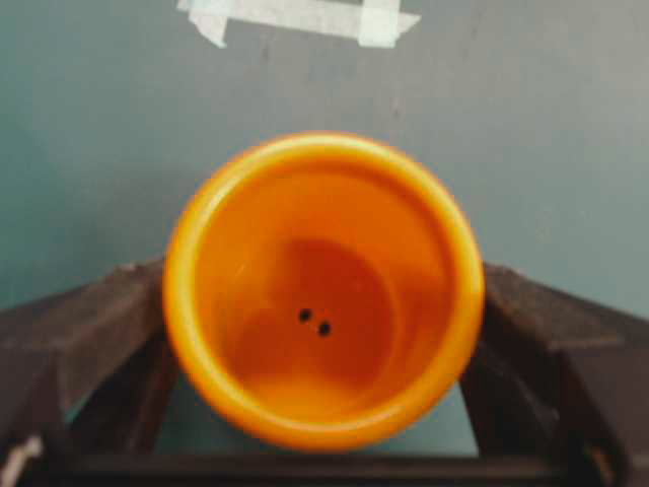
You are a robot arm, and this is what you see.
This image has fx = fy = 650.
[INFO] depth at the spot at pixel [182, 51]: 200 mm.
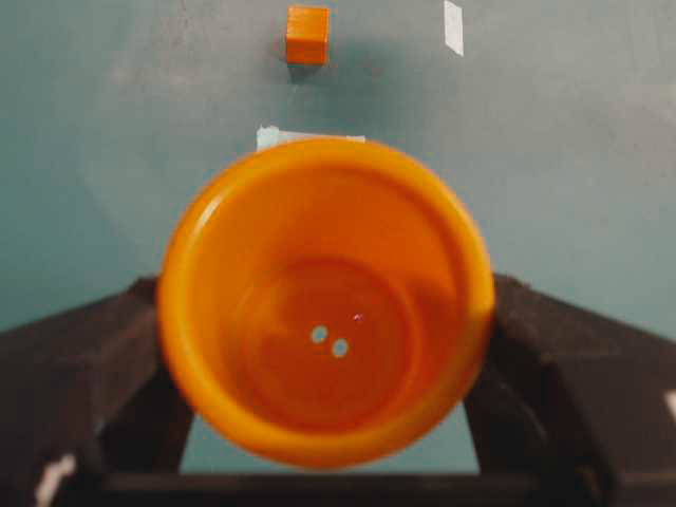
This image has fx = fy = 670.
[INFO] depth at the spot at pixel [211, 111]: 420 mm.
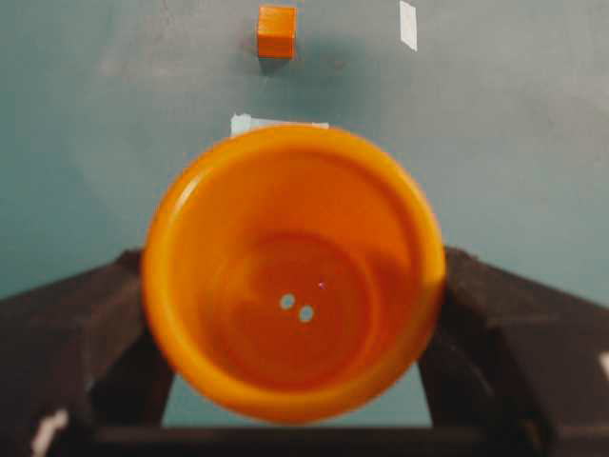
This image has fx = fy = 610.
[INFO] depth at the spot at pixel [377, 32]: 442 mm.
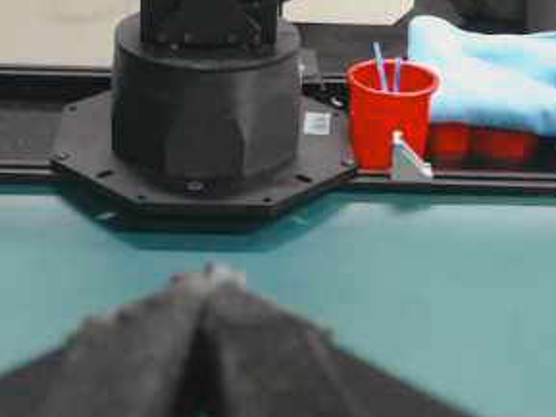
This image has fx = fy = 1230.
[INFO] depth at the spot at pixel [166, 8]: 710 mm.
